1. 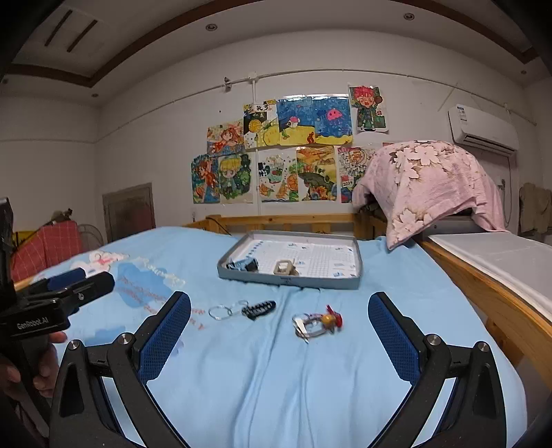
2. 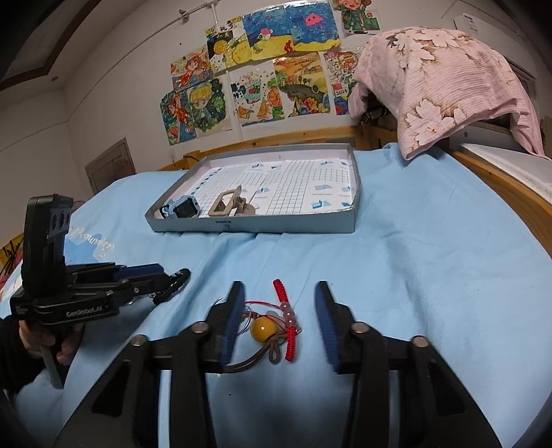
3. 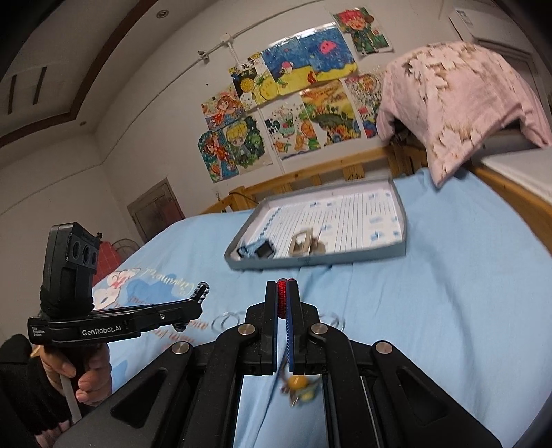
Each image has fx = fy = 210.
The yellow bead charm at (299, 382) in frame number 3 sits 149 mm from the camera.
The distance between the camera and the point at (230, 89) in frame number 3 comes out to 1126 mm.
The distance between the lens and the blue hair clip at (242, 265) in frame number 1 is 503 mm.
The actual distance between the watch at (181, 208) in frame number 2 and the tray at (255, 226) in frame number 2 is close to 139 mm.
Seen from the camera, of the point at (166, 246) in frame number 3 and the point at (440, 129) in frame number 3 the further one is the point at (166, 246) in frame number 3.
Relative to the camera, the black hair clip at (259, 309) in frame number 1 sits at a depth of 370 mm.
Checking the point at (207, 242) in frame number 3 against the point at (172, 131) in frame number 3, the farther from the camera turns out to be the point at (172, 131) in frame number 3.
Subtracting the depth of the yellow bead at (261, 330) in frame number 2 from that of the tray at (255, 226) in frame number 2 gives 135 mm.
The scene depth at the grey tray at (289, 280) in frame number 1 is 460 mm.
